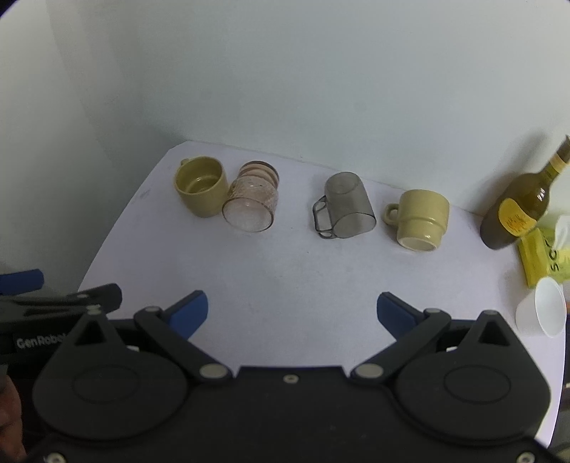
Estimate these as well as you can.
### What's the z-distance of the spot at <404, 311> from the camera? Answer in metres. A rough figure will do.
Looks like 0.10 metres.

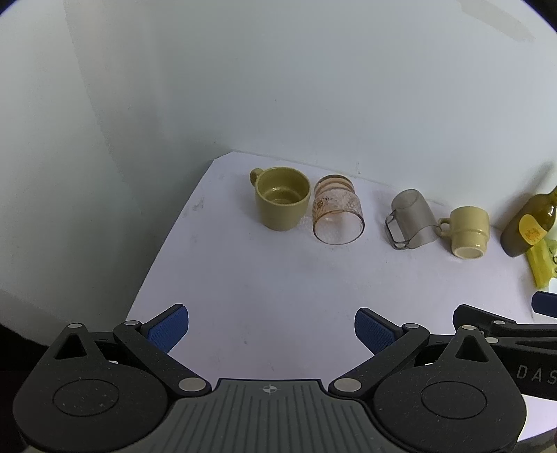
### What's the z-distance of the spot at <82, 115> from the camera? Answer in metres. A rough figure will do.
Looks like 0.49 metres.

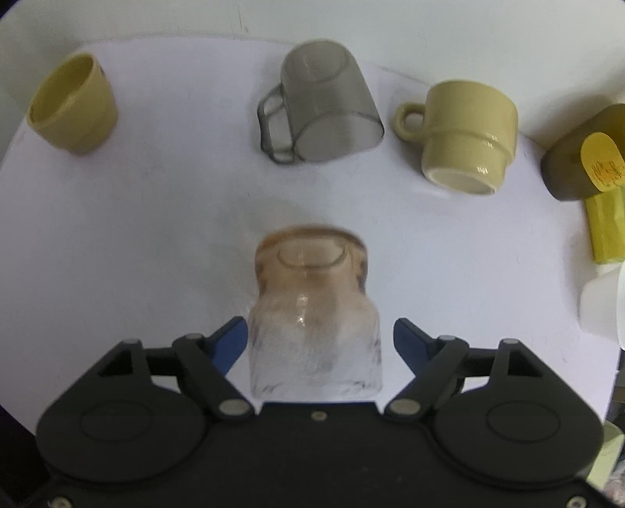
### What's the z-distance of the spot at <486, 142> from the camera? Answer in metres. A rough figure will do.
Looks like 0.18 metres.

